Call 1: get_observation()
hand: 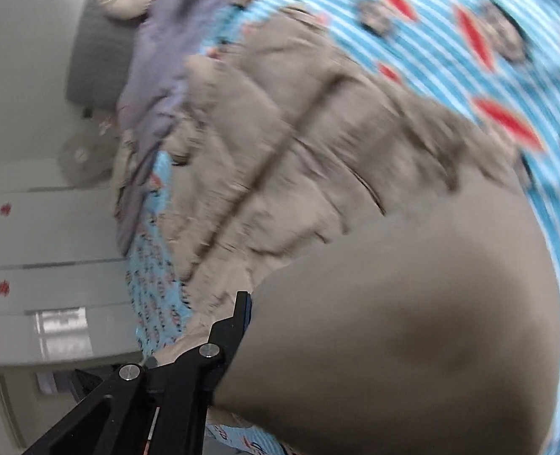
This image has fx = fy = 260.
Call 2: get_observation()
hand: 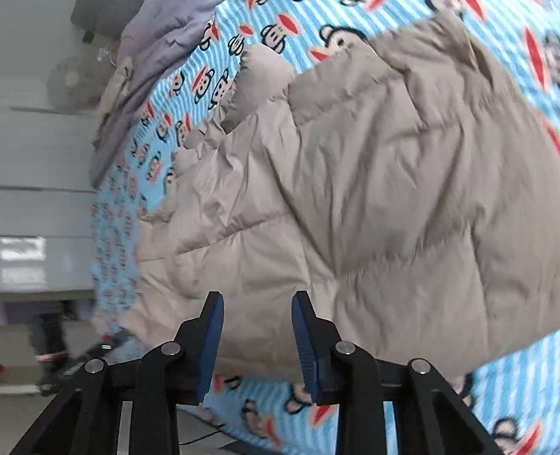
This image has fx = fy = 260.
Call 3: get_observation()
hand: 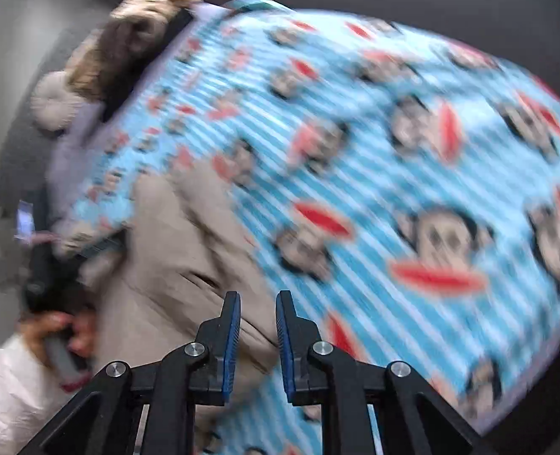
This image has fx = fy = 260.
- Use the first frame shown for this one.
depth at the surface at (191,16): 53.7 cm.
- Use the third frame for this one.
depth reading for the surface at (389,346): 16.5 cm.
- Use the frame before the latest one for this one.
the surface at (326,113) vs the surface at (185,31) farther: The surface at (185,31).
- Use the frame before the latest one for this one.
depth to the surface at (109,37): 109.5 cm.
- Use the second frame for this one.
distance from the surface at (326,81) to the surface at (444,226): 16.1 cm.
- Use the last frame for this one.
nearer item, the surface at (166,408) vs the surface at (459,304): The surface at (166,408).
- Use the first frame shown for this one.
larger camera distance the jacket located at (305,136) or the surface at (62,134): The surface at (62,134).
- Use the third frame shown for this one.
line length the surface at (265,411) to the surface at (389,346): 11.4 cm.
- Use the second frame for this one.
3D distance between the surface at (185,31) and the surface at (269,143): 50.1 cm.
